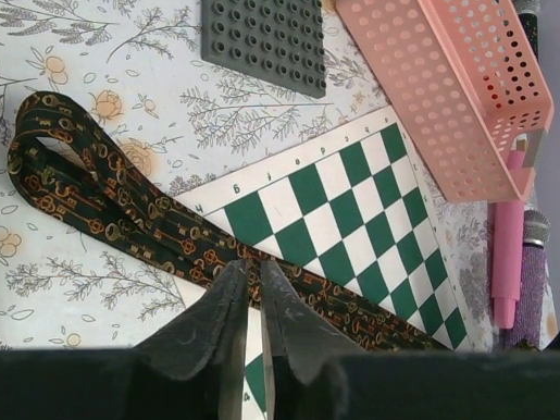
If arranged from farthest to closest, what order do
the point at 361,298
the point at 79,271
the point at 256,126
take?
the point at 361,298, the point at 256,126, the point at 79,271

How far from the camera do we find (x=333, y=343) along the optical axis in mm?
82

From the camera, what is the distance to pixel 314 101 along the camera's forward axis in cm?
43.3

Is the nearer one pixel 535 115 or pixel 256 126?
pixel 256 126

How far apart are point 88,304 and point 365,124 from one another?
32.0 centimetres

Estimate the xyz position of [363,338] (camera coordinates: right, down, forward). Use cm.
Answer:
(7.4, 11.5, 41.9)

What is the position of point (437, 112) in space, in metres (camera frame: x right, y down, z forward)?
(0.162, -0.100, 0.488)

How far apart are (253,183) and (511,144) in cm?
39.2

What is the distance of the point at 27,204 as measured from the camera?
0.255 m

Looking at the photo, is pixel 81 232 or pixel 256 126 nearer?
pixel 81 232

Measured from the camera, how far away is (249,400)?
33.6 centimetres

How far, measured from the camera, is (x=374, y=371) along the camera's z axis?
33 mm

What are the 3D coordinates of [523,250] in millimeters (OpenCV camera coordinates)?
(323, 54, 633)

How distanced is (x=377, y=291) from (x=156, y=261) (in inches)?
9.31

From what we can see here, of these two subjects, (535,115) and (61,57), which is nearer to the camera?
(61,57)

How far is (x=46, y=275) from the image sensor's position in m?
0.256

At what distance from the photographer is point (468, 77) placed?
649 mm

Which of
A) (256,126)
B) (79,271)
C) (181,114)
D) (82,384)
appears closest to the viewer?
(82,384)

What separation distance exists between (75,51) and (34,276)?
5.54 inches

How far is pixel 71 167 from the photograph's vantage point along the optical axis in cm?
26.5

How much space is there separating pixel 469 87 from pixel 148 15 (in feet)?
1.557

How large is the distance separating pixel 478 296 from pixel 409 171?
195 mm

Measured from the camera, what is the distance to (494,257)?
0.615 meters
